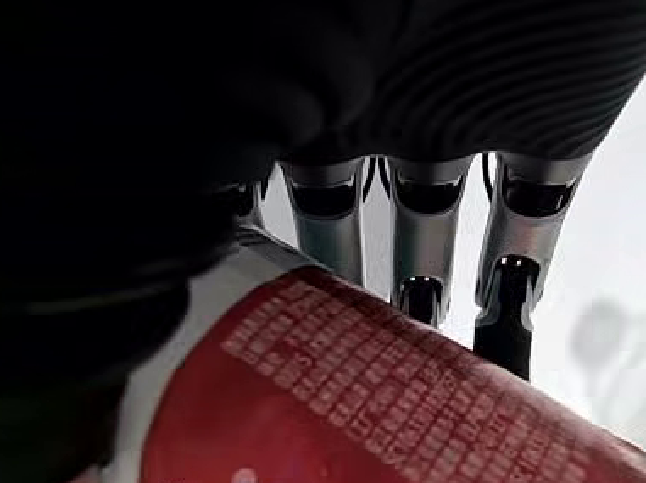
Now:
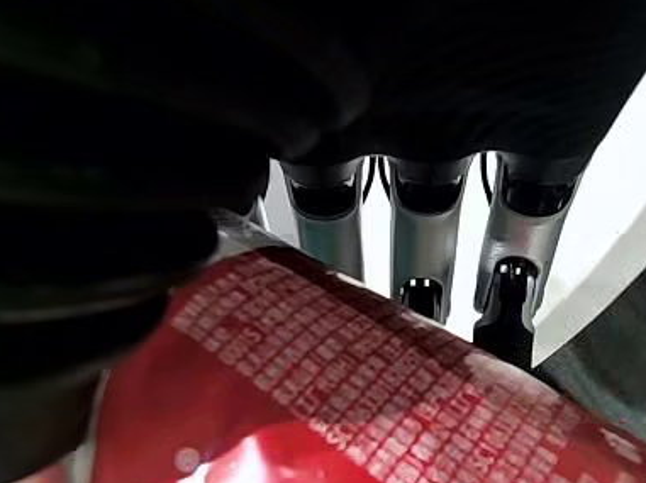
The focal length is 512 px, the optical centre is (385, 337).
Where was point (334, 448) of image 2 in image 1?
moved
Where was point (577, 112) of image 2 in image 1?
on the gripper
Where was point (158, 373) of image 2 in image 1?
moved
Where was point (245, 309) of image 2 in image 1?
moved
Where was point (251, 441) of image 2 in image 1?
moved
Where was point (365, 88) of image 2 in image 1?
on the gripper
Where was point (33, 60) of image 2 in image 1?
on the gripper
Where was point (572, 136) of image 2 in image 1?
on the gripper
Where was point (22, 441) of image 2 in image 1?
on the gripper
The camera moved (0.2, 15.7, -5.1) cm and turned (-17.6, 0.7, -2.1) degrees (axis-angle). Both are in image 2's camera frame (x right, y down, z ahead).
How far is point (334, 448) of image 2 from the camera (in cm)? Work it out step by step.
In image 1: it moved, so can't triangulate
Estimated depth: about 7.0 cm
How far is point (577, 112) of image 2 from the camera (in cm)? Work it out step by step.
In image 1: it moves with the camera, so can't triangulate
Estimated depth: about 7.4 cm
